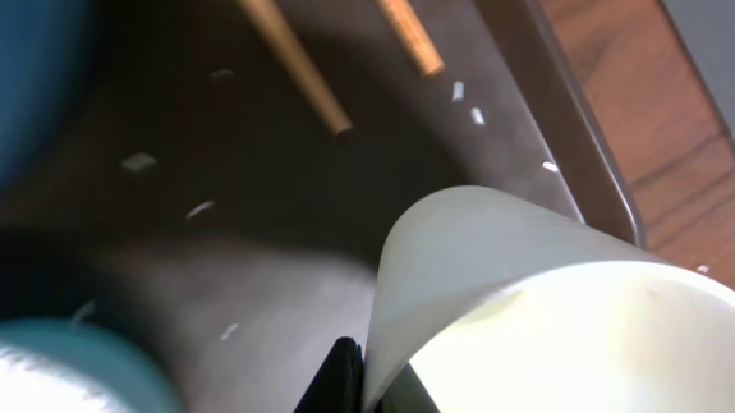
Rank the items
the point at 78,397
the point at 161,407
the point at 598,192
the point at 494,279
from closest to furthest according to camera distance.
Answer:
the point at 494,279, the point at 78,397, the point at 161,407, the point at 598,192

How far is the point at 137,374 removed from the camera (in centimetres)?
14.2

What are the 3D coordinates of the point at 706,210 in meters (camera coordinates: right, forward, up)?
(0.151, 0.186, -0.002)

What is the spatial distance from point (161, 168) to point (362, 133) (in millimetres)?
74

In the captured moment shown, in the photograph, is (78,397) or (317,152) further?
(317,152)

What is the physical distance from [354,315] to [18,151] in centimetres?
13.3

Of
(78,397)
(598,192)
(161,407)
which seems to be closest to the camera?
(78,397)

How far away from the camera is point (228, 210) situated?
6.04 inches

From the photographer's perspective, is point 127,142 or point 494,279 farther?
point 127,142

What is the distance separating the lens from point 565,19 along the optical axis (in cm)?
16.8

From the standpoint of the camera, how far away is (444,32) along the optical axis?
158 mm

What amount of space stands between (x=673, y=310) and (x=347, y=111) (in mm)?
115

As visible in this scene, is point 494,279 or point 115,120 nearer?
point 494,279

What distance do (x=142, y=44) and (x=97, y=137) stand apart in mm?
36

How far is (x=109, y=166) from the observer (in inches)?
5.75

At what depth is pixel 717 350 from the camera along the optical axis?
7.6 centimetres

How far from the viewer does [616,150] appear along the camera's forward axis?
177mm

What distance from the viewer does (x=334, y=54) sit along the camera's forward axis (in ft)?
0.501

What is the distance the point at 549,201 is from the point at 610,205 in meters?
0.027

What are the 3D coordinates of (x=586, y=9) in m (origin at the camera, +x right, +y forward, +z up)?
(0.088, 0.169, 0.079)

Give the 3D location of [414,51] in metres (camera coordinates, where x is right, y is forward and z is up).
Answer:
(0.017, 0.155, 0.057)

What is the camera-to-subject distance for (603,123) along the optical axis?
175 mm

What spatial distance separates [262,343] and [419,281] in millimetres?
103
